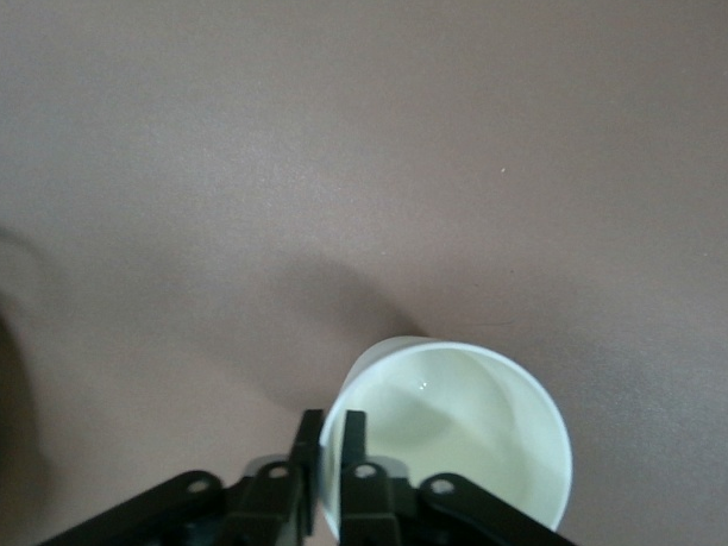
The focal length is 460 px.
<question>The surface at x=500, y=244 is further than the surface at x=537, y=409 by how much? I need it in inches. Round it. Answer in JSON.</question>
<answer>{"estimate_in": 2}</answer>
<question>So how far away from us is the surface at x=446, y=70 in this picture? I need it in inches. Round it. Answer in JSON.</question>
<answer>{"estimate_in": 9}</answer>
<question>Quick check: how far is the surface at x=500, y=244 from the surface at x=446, y=70? I need it in inches. Round it. Answer in JSON.</question>
<answer>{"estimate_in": 3}</answer>
<question>Give me the direct distance from the surface at x=438, y=308 to the surface at x=537, y=409. I need it in inches. Round it. Answer in JSON.</question>
<answer>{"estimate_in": 3}</answer>
<question>what depth is the surface at x=672, y=200 at
I need it in inches. Round it. Answer in JSON.</question>
<answer>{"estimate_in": 8}</answer>
<question>How far off is the surface at x=708, y=163 from whoever took this picture? I need it in inches. Round it. Answer in JSON.</question>
<answer>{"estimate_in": 8}</answer>
<question>Measure the straight-line distance from the surface at x=672, y=200 to the surface at x=353, y=226. I need it in inches. Round it. Answer in JSON.</question>
<answer>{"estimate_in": 6}</answer>
<question>Estimate the distance between the camera and the surface at x=353, y=226. I need it in inches. Round it. Answer in JSON.</question>
<answer>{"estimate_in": 9}</answer>
